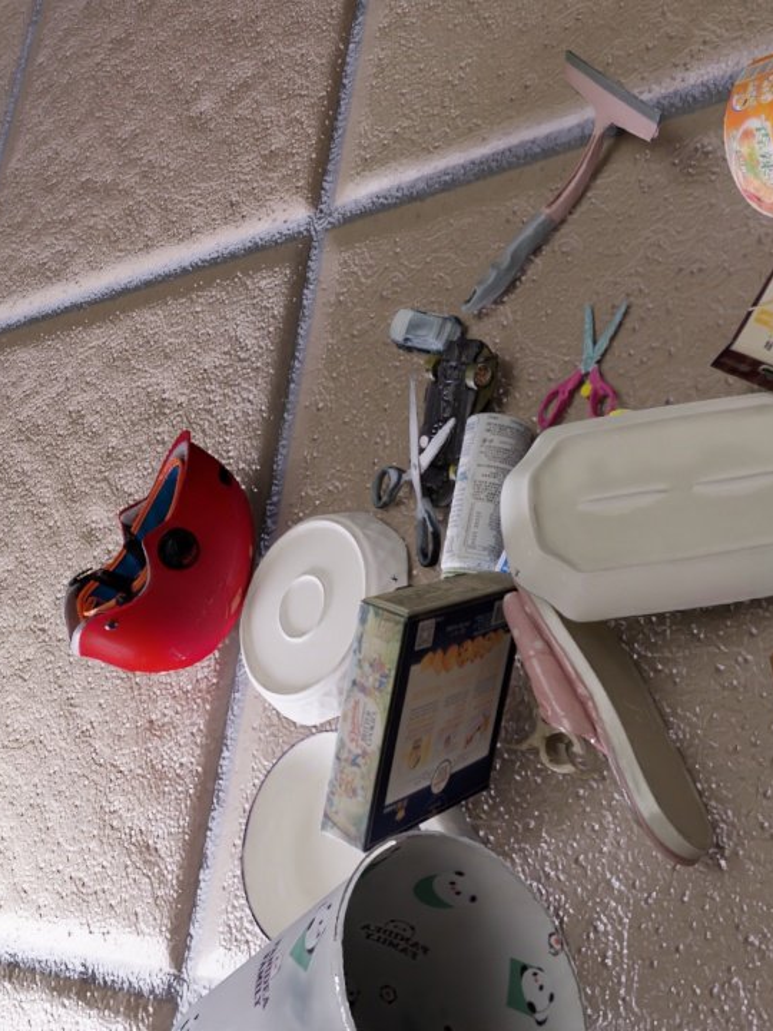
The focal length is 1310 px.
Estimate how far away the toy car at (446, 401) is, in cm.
119.2
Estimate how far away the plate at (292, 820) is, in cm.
113.7
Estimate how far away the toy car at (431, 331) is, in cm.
126.5
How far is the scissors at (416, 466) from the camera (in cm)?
117.7
